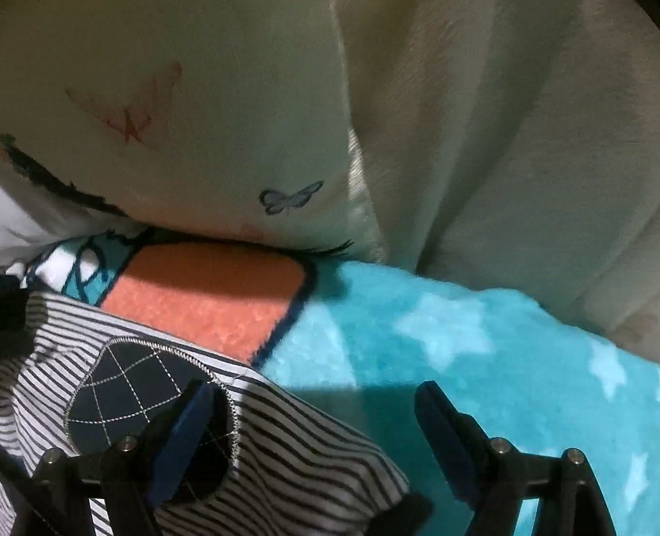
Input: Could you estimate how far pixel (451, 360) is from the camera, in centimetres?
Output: Its depth is about 16.4 cm.
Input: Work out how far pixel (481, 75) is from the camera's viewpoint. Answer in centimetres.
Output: That's 10.8 cm.
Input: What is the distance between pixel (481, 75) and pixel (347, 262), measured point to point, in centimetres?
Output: I get 14.9 cm.
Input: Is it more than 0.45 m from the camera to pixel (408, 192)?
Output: no
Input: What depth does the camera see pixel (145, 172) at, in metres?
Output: 0.124 m.
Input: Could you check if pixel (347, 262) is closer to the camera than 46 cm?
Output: yes
